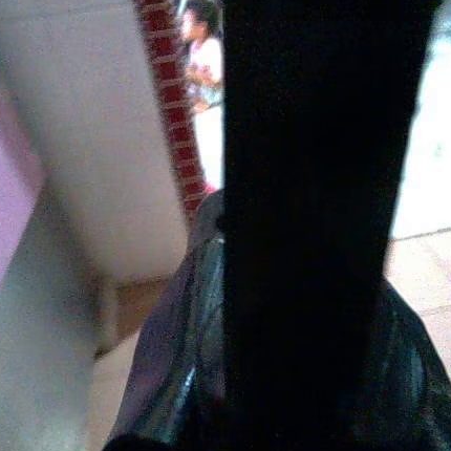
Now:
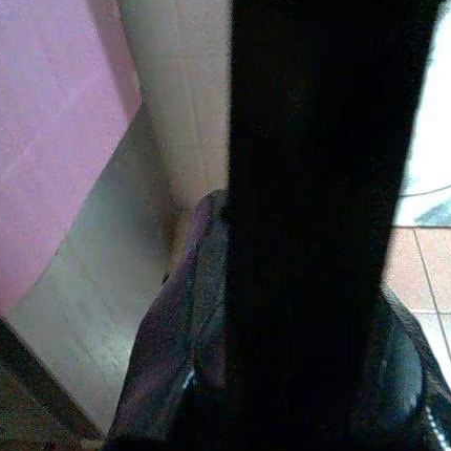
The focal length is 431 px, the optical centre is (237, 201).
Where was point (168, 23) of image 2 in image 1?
[60, 100]
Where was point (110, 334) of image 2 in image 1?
[43, 430]
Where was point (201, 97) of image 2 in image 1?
[105, 165]
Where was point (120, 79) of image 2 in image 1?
[18, 161]
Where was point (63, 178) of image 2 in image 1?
out of view
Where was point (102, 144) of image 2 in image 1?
[8, 230]
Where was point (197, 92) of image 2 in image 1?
[100, 161]
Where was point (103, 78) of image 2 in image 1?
[0, 163]
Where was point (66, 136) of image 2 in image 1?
out of view
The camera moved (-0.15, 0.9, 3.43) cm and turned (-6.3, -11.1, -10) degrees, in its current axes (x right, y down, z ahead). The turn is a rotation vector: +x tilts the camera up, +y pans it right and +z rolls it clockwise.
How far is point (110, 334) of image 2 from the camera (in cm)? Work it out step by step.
Same point in image 1: (43, 430)
Lens distortion: small
Without the rotation = (43, 430) rotated by (6.3, 11.1, 10) degrees = (114, 334)
Shift in x = 114 − 110 = 4 px, too small to triangulate
Depth ≈ 74.4 cm
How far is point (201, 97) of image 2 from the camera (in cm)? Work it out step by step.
Same point in image 1: (105, 165)
Lens distortion: small
Without the rotation = (105, 165) rotated by (6.3, 11.1, 10) degrees = (202, 104)
Shift in y = 104 − 97 = 7 px, too small to triangulate
Depth ≈ 100.2 cm
